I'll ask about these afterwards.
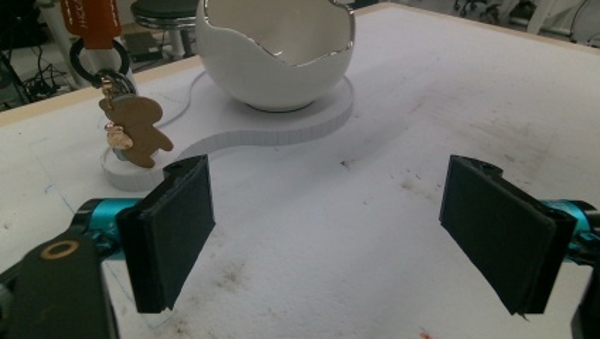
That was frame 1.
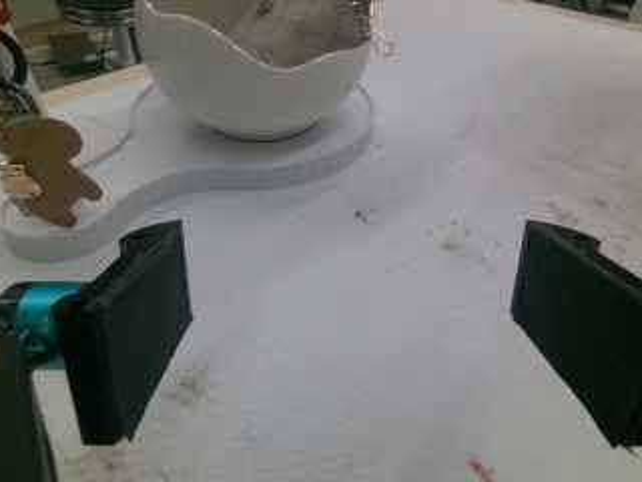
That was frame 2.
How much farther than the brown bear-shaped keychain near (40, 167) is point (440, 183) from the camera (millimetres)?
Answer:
approx. 92 millimetres
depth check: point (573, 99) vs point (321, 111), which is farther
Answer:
point (573, 99)
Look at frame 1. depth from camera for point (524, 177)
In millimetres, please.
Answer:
approx. 251 millimetres
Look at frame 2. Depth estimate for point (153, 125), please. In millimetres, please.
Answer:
approx. 287 millimetres
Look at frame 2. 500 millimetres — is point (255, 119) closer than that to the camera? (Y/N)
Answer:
Y
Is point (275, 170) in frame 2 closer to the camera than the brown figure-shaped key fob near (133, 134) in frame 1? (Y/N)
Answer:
N
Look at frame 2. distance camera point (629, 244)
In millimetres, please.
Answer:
approx. 240 millimetres
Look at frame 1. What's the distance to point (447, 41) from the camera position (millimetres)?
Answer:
approx. 534 millimetres
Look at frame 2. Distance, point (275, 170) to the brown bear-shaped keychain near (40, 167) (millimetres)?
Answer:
approx. 119 millimetres
